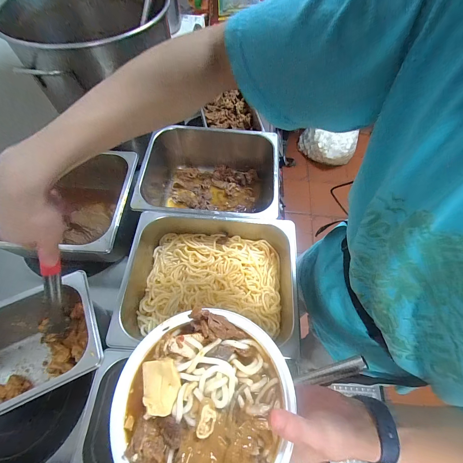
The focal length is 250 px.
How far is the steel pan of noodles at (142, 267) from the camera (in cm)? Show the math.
Edges: (109, 326), (300, 324)
Real span ~ 38.4 cm
Span in pixels = sqrt((300 - 109)**2 + (326 - 324)**2) = 191 px
Depth = focal length * real span / span in pixels = 250 * 38.4 / 191 = 50.3 cm
